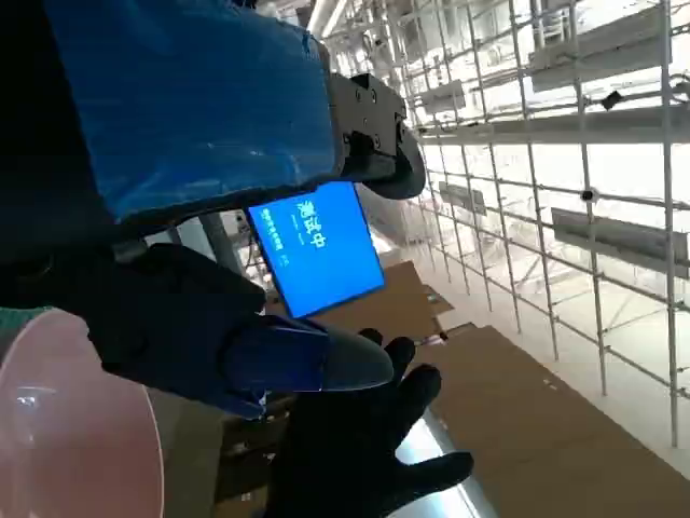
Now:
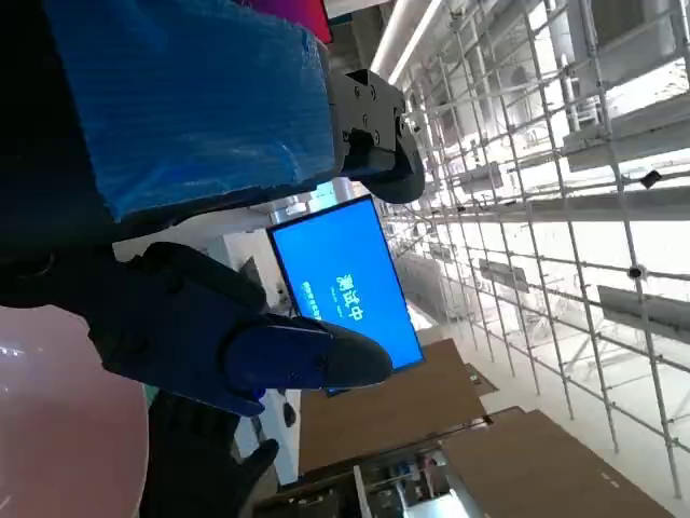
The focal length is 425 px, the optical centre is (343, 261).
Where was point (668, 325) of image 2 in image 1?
[612, 245]
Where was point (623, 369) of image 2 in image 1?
[568, 286]
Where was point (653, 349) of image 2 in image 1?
[597, 267]
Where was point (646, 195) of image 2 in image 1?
[605, 117]
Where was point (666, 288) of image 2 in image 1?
[614, 210]
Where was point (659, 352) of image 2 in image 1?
[601, 270]
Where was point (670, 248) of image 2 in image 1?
[621, 171]
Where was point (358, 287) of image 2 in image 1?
[320, 215]
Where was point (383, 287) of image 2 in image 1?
[345, 213]
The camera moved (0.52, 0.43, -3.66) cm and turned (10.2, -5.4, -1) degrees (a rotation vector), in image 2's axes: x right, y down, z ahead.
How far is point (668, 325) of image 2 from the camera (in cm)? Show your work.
Same point in image 1: (612, 245)
Lens distortion: small
With the camera's turn undone = (612, 245) rotated by (-10.2, 5.4, 1) degrees = (675, 328)
Parallax in x = 675 - 668 = 7 px, too small to triangulate
Depth by eye ≈ 293.3 cm
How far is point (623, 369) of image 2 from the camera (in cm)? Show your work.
Same point in image 1: (568, 286)
Lens distortion: small
With the camera's turn undone = (568, 286) rotated by (-10.2, 5.4, 1) degrees = (629, 372)
Parallax in x = 629 - 623 = 6 px, too small to triangulate
Depth by eye ≈ 351.3 cm
